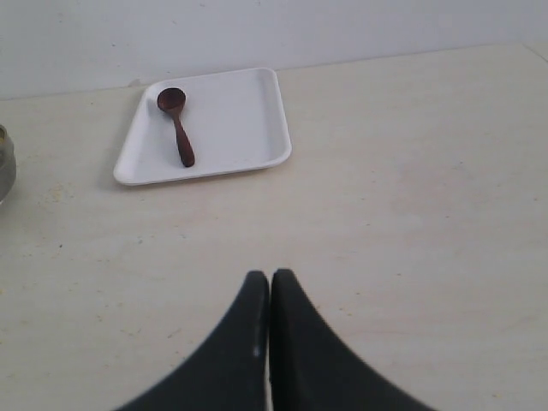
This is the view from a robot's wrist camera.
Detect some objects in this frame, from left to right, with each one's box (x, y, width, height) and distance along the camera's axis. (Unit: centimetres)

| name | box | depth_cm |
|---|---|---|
| white plastic tray | [114, 68, 177, 117] | 54.0 |
| dark brown spoon | [157, 88, 38, 79] | 57.7 |

